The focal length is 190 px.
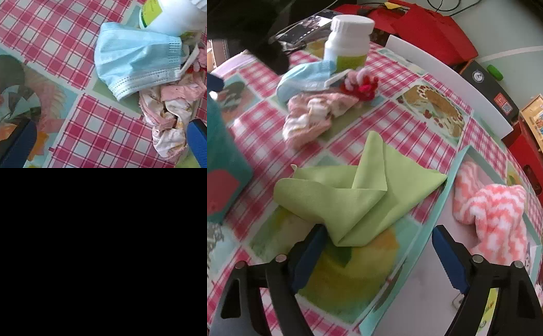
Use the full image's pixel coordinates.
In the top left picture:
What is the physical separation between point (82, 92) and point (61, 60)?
1.44 inches

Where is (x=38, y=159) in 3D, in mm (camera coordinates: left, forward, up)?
(60, 154, -70)

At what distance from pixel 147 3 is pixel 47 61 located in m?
0.113

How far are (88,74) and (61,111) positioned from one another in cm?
4.4

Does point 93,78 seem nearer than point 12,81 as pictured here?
No

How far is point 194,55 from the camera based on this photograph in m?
0.162

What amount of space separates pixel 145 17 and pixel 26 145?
0.156 m

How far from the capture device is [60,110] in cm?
16.7

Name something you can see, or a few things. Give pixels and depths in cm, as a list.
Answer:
- mask (136, 57): 15.9 cm

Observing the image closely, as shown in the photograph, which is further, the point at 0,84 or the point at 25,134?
the point at 0,84

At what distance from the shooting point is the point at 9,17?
0.164 meters

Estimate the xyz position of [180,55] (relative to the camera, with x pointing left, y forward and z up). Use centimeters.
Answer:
(-7.0, 15.9, 2.5)

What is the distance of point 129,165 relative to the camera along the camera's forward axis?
170mm

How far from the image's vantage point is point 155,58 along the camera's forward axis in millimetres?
160

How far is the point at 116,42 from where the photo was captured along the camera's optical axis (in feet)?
0.538

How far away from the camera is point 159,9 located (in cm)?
14.8

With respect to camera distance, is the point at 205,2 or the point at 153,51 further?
the point at 153,51

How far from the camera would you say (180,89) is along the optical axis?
0.169 metres
